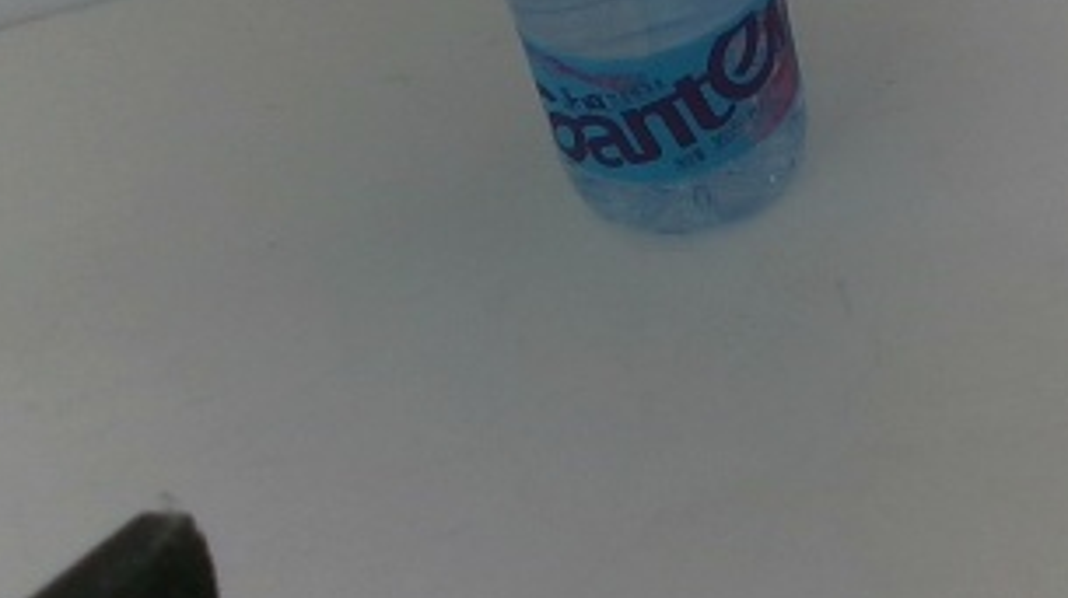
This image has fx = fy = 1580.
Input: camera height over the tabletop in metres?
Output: 0.266
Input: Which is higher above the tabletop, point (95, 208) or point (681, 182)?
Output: point (681, 182)
